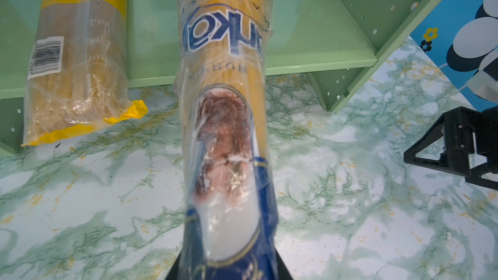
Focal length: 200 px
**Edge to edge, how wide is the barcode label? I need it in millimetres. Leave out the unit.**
24

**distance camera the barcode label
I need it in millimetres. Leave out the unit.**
151

